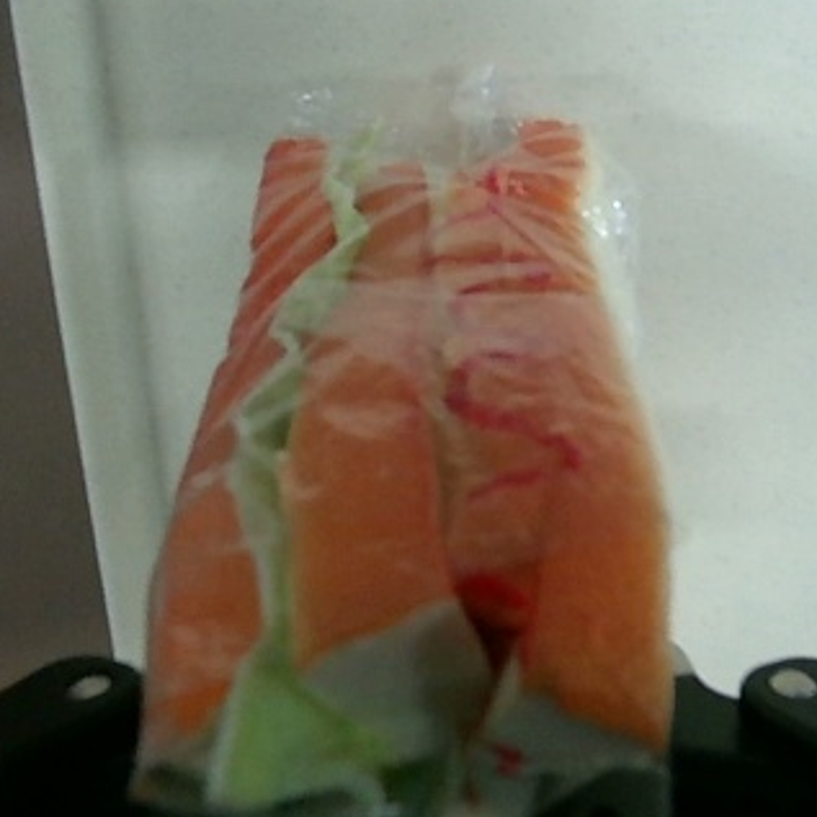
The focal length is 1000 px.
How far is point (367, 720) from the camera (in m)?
0.08
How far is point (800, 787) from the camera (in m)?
0.09
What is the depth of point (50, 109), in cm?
18.7
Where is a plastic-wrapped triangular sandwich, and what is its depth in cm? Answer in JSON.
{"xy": [423, 490], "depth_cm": 8.5}
